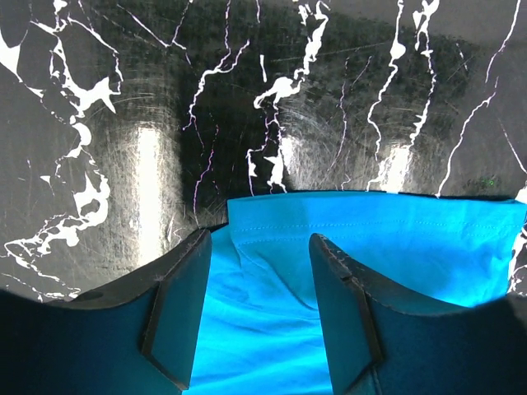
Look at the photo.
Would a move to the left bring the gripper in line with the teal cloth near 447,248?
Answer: No.
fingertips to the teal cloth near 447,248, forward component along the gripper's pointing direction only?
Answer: Approx. 0.020 m.
